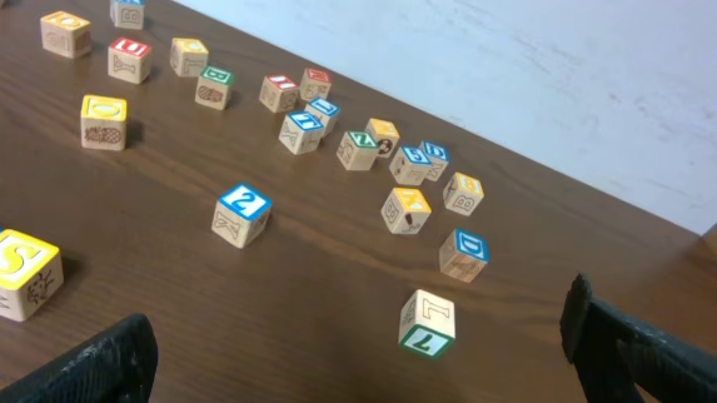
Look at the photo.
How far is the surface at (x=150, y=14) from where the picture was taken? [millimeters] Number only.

515

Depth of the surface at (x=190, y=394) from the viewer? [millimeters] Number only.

216

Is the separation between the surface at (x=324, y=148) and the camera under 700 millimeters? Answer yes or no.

Yes.

